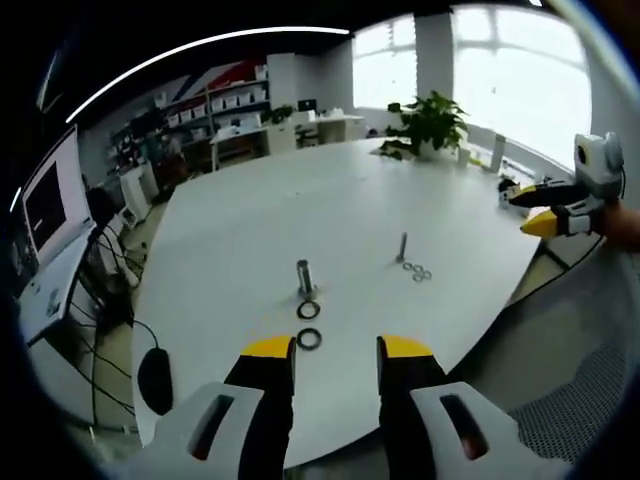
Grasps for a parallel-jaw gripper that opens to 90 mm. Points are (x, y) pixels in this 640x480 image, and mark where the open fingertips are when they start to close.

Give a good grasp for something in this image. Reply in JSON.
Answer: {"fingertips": [[295, 285], [313, 271]]}

